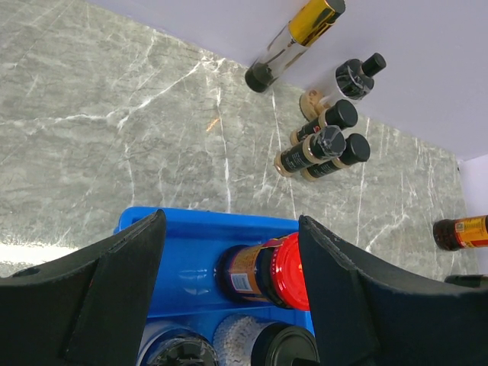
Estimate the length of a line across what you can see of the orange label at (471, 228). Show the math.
Physical span ~ 5.4 cm
Edges: (470, 218), (473, 247)
Apparent span = sqrt((473 - 470)**2 + (247 - 218)**2) = 29 px
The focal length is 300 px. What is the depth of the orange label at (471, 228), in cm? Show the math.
Distance = focal length * physical span / apparent span = 300 * 5.4 / 29 = 55.9 cm
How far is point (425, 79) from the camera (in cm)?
49.8
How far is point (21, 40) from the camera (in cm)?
32.4
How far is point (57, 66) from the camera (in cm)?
33.5
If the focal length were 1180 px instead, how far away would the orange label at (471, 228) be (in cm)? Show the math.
Distance = focal length * physical span / apparent span = 1180 * 5.4 / 29 = 219.7 cm
